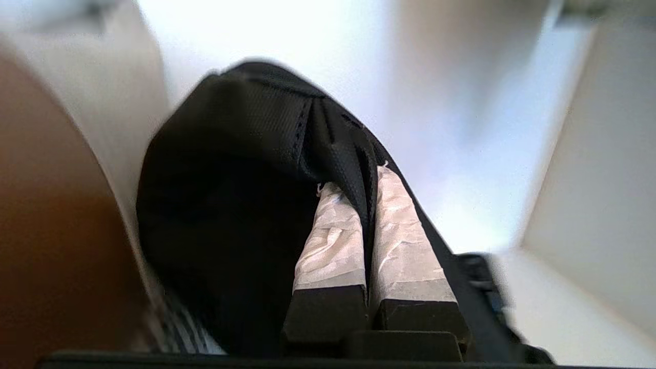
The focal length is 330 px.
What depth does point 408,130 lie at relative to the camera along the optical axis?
520 mm

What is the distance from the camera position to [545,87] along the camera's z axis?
1.868 ft

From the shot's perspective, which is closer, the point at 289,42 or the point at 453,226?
the point at 289,42

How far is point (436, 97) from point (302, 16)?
0.775 ft

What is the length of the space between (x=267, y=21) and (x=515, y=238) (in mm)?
625

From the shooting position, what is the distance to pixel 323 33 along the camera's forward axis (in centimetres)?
42.0

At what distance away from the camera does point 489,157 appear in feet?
1.945

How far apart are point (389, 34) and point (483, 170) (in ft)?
0.989

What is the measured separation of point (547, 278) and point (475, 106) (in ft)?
1.149

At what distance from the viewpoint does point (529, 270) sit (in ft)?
2.073

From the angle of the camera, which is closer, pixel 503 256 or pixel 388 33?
pixel 388 33

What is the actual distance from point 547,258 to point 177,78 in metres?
0.730

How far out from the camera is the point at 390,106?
1.619ft

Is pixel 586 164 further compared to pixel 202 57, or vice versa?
pixel 586 164

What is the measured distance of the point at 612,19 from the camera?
520mm

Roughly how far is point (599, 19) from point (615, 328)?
0.488 m

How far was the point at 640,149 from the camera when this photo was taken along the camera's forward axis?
0.502 metres

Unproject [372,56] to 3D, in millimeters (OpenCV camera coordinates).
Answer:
(61, -181, 453)

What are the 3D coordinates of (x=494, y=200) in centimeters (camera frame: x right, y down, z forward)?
(31.1, 2.2, 62.3)

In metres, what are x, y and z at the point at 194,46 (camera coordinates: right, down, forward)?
(-0.152, -0.162, 0.379)

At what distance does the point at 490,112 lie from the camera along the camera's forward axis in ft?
1.824
